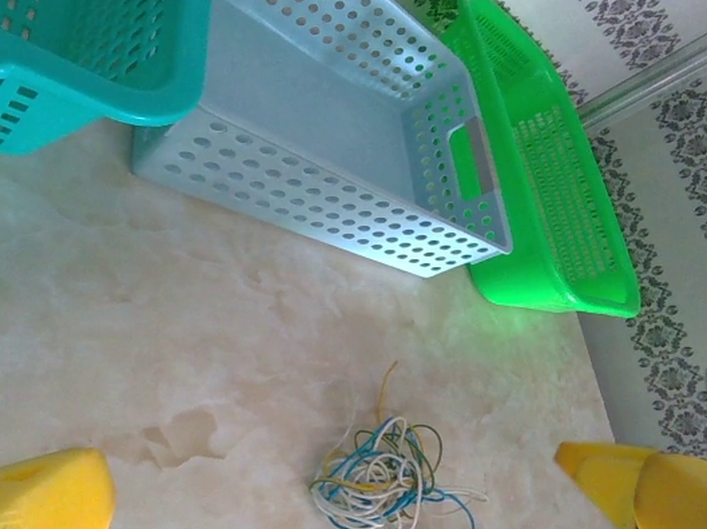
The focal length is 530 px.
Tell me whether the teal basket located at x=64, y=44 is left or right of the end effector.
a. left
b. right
a
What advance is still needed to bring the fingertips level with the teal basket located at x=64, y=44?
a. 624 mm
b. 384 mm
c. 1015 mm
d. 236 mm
d
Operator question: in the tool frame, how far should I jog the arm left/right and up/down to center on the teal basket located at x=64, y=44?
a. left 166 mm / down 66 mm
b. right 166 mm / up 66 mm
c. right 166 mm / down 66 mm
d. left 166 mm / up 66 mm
d
